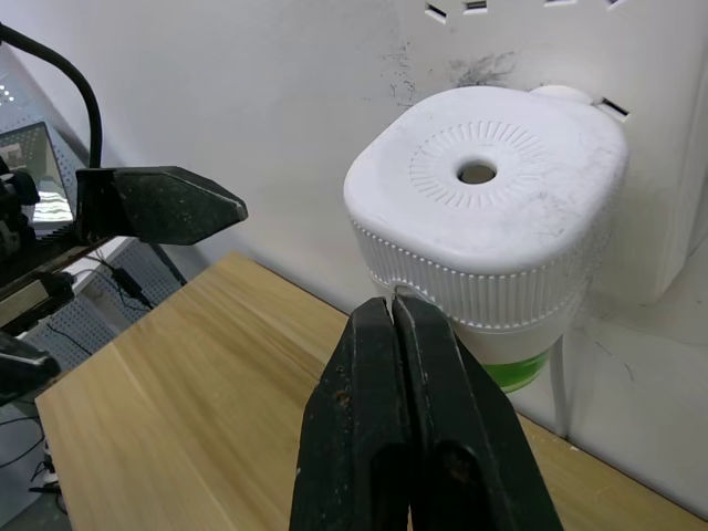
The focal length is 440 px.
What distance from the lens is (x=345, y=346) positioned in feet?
0.252

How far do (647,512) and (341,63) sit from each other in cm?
30.6

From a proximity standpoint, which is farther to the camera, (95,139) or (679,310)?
(95,139)

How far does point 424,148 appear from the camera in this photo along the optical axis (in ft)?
0.341

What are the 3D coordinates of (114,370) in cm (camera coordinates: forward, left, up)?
(51.2, 28.9, -12.6)

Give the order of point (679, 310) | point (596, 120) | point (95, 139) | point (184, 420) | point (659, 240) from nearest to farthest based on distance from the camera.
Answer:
point (596, 120) < point (659, 240) < point (679, 310) < point (95, 139) < point (184, 420)

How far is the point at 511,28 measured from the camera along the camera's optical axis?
0.113m

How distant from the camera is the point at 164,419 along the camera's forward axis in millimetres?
431

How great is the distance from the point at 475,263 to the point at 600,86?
0.065m

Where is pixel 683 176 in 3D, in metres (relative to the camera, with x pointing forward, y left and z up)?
(0.107, -0.083, 0.022)

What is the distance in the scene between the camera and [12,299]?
0.496 feet

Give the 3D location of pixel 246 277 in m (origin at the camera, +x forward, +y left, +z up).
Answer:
(0.564, 0.143, -0.016)

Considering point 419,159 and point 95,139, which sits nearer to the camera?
point 419,159

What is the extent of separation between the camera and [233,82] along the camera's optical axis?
29.6cm

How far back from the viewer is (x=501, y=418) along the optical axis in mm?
64

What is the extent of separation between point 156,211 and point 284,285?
37.5cm

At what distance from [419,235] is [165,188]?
0.095m

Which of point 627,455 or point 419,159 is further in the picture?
point 627,455

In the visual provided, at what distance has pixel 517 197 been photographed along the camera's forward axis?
86 millimetres

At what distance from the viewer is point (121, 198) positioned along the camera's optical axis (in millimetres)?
153

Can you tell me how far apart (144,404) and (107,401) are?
59mm

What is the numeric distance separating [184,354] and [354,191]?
0.453m

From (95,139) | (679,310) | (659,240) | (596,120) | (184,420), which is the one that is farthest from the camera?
(184,420)
